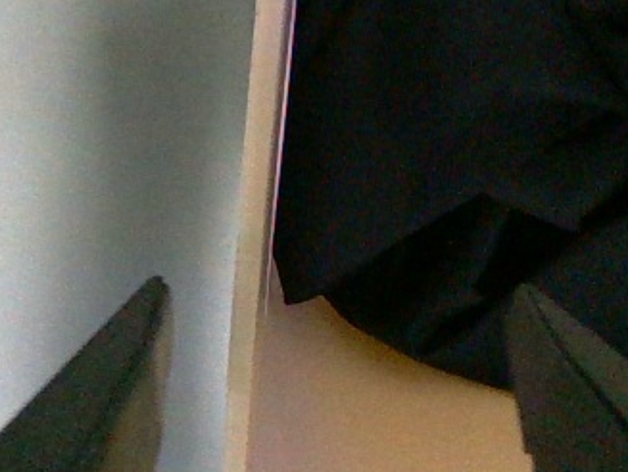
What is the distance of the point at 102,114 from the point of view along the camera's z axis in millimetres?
299

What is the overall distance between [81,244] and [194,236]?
1.80 inches

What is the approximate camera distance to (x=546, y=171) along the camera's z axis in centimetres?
25.8

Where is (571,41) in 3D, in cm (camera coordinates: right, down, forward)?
(8.6, -6.6, 25.9)

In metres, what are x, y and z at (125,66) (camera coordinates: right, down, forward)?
(-0.075, -0.067, 0.296)

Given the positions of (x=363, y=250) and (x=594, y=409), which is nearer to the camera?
(x=594, y=409)

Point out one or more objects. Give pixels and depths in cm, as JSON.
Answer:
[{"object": "black T-shirt", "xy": [569, 77], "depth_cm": 25.7}]

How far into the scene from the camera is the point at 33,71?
0.291 m

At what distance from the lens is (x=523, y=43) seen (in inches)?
10.08

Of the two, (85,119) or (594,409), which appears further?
(85,119)

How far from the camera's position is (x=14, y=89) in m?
0.291

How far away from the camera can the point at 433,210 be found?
25.5 cm

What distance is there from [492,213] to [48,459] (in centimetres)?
20.8

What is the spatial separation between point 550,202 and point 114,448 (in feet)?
0.672

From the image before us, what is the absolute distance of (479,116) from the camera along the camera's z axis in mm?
254

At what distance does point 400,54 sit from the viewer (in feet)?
0.850

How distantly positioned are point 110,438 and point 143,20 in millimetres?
245
